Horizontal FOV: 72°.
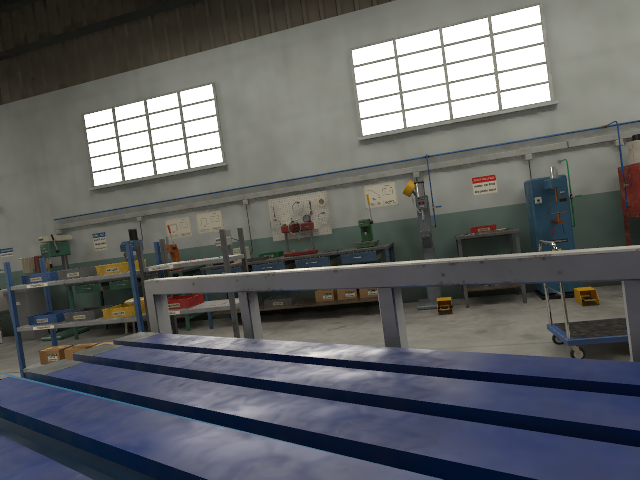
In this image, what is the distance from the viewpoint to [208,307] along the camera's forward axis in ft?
12.920

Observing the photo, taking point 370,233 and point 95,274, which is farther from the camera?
point 370,233

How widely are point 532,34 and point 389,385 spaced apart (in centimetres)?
628.6

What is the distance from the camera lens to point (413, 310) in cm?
557.0

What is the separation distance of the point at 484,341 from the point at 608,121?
11.179 ft

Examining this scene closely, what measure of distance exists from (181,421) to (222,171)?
21.590ft

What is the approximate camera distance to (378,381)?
0.436 m

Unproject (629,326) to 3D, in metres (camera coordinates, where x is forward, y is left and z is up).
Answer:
(0.421, -0.294, -0.082)

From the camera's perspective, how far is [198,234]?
6870 mm

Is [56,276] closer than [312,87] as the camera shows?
Yes

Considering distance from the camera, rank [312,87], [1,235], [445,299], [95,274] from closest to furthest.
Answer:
1. [95,274]
2. [445,299]
3. [312,87]
4. [1,235]

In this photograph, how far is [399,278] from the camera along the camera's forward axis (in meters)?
0.557

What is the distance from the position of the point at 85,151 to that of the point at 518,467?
8.264 metres

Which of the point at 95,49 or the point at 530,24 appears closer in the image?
the point at 530,24

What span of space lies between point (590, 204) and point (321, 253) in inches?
132.67

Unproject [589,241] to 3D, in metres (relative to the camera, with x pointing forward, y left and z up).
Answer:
(5.480, -3.332, -0.019)

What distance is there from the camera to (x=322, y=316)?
5968 millimetres

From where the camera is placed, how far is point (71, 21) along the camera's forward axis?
7.376m

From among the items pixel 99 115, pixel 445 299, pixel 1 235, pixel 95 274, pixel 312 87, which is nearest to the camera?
pixel 95 274

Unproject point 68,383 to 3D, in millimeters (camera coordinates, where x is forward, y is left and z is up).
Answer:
(597, 339, -193)

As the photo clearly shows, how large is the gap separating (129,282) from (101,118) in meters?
2.811

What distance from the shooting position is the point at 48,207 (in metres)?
7.588

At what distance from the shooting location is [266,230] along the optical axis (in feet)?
21.587
